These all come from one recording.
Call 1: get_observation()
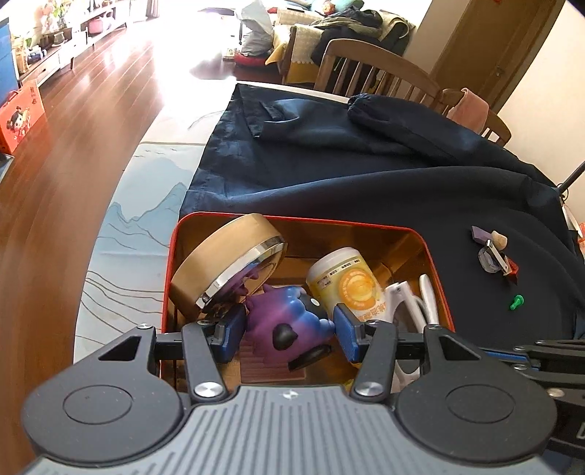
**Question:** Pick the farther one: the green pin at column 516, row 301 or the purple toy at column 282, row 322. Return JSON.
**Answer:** {"value": "green pin"}

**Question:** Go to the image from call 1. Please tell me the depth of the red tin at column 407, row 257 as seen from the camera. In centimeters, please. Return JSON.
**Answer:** {"value_cm": 21.1}

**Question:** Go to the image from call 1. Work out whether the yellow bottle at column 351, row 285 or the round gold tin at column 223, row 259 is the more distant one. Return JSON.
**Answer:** {"value": "yellow bottle"}

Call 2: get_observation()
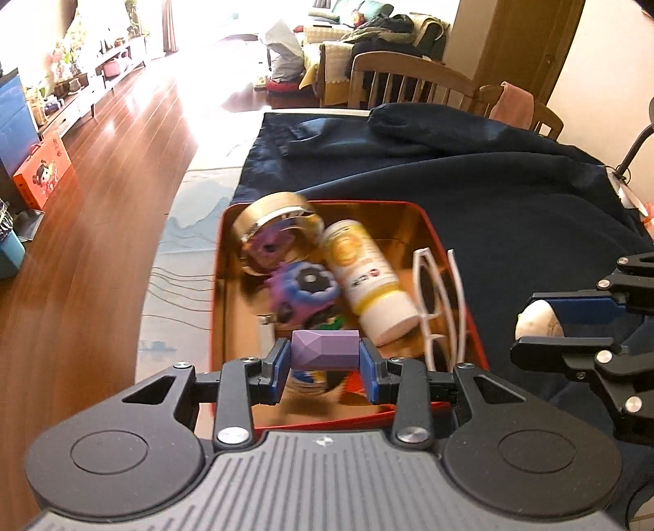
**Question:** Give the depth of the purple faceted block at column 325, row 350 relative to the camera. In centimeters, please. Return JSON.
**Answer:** {"value_cm": 14.1}

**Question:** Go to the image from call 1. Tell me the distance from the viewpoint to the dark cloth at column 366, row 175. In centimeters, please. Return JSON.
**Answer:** {"value_cm": 25.4}

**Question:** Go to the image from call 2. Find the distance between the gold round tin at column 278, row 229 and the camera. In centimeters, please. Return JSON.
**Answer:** {"value_cm": 23.0}

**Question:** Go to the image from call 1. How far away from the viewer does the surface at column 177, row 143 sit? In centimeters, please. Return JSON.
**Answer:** {"value_cm": 27.6}

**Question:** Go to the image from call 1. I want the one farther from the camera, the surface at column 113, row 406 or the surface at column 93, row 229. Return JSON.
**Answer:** {"value": "surface at column 93, row 229"}

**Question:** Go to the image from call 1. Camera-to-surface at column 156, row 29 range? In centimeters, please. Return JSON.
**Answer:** {"value_cm": 247.5}

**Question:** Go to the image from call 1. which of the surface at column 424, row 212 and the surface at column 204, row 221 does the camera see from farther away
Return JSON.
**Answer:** {"value": "surface at column 424, row 212"}

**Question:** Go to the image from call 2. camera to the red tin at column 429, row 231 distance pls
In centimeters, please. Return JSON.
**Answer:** {"value_cm": 25.7}

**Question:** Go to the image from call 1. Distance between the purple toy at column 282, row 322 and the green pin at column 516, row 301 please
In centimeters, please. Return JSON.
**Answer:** {"value_cm": 34.7}

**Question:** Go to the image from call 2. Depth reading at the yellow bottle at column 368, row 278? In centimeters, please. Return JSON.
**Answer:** {"value_cm": 23.3}

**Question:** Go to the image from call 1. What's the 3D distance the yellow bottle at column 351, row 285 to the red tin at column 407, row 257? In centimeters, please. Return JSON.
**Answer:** {"value_cm": 7.2}

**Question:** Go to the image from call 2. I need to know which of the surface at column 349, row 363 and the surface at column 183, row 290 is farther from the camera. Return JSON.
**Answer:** {"value": "surface at column 183, row 290"}

